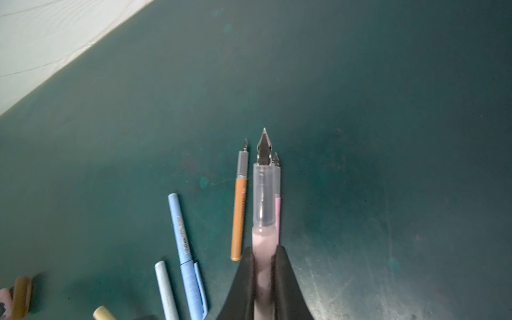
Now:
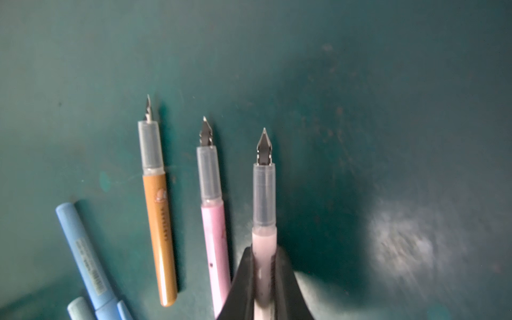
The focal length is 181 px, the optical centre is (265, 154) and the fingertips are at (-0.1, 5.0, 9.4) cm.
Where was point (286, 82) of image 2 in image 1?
[319, 141]
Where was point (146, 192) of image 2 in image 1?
[236, 187]
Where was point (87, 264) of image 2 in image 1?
[181, 232]
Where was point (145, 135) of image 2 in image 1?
[241, 158]
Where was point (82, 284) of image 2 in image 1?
[176, 245]
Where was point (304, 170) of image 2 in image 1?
[326, 185]
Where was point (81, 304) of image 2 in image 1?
[163, 265]
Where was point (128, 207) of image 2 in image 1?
[216, 199]
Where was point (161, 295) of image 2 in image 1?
[232, 253]
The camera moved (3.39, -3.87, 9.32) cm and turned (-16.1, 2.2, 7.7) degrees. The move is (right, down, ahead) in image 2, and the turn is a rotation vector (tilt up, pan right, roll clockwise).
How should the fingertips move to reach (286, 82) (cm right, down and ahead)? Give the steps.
In image 1: (319, 141)
Lens distortion: small
Without the rotation = (319, 141) rotated by (16.1, -2.2, -7.7) degrees = (309, 81)
Shift in x = 309 - 286 = 23 px
Pixels from centre = 309 - 265 = 44 px
Depth = (focal length × move right - pixels from centre × move ahead) / shift = (181 × 3.39 - 44 × 9.32) / 23 = (613.59 - 410.08) / 23 = 203.51 / 23 = 8.8 cm
Right of the camera ≈ 1.0 cm
Down from the camera ≈ -3.3 cm
From the fingertips = (right, down, depth) - fingertips = (1.0, -3.3, 8.8) - (-0.1, 5.0, 9.4) = (1.1, -8.3, -0.6) cm
Would the fingertips close on that exact spot? no
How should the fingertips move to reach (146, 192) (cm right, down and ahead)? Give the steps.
In image 1: (236, 187)
Lens distortion: small
Without the rotation = (236, 187) rotated by (16.1, -2.2, -7.7) degrees = (231, 140)
Shift in x = 231 - 146 = 85 px
Pixels from centre = 231 - 265 = -34 px
Depth = (focal length × move right - pixels from centre × move ahead) / shift = (181 × 3.39 - (-34) × 9.32) / 85 = (613.59 - (-316.88)) / 85 = 930.47 / 85 = 10.9 cm
Right of the camera = (x - centre x) × depth / focal length = (146 - 265) × 10.9 / 181 = -7.2 cm
Down from the camera = (y - centre y) × depth / focal length = (192 - 154) × 10.9 / 181 = 2.3 cm
From the fingertips = (right, down, depth) - fingertips = (-7.2, 2.3, 10.9) - (-0.1, 5.0, 9.4) = (-7.1, -2.7, 1.5) cm
Would the fingertips close on that exact spot? no
